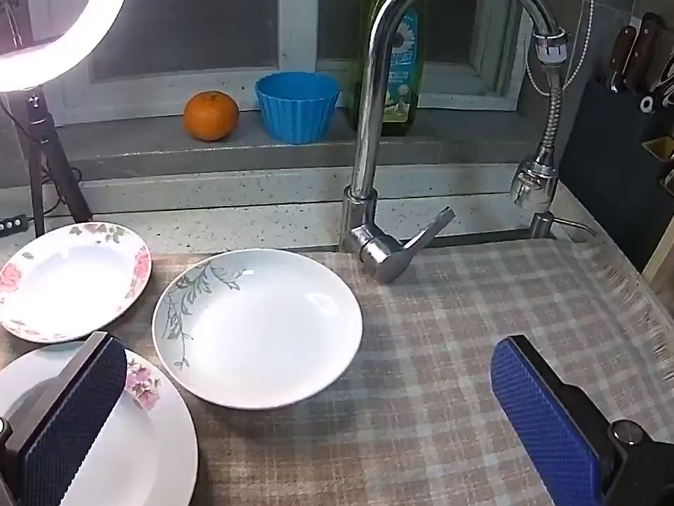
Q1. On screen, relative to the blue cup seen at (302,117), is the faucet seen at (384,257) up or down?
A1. down

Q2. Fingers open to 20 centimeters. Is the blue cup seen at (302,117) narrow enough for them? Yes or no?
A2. yes

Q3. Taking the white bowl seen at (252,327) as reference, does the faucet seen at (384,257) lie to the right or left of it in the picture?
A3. right

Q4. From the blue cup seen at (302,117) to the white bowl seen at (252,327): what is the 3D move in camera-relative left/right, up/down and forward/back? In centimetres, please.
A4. 4.5 left; 22.3 down; 14.8 back

